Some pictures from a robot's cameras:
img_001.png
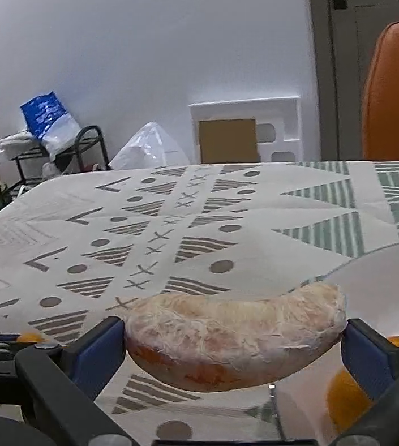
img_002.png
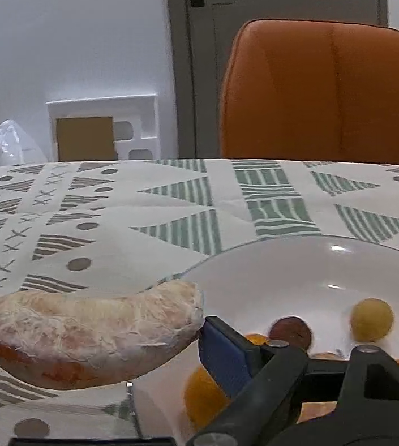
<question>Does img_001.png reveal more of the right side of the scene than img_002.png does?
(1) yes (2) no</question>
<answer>2</answer>
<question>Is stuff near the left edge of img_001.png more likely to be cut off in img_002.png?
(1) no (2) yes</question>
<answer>2</answer>
